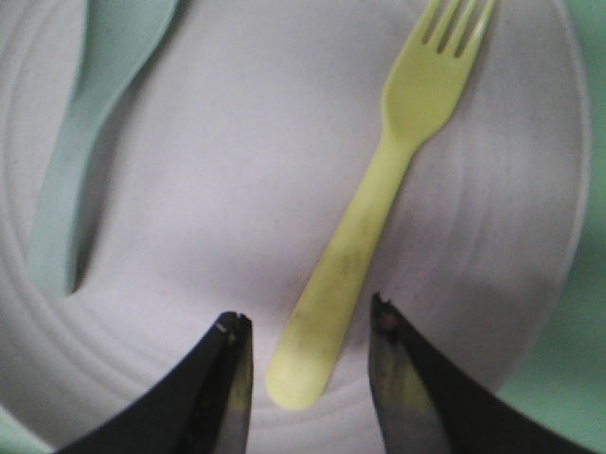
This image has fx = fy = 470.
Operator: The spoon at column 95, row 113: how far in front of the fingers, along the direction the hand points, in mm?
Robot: About 69 millimetres
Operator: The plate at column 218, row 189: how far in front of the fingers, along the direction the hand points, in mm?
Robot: About 73 millimetres
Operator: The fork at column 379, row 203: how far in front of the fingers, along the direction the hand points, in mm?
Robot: About 58 millimetres
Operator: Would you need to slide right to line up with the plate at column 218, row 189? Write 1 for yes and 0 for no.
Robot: 0
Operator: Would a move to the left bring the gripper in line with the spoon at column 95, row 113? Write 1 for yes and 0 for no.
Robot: 1
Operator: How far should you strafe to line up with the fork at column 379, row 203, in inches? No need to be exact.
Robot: 1 inch right
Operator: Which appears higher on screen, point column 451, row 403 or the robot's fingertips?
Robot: The robot's fingertips
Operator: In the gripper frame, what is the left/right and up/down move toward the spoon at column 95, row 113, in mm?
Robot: Left 76 millimetres and up 46 millimetres
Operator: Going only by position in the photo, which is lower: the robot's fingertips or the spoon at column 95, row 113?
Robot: The robot's fingertips
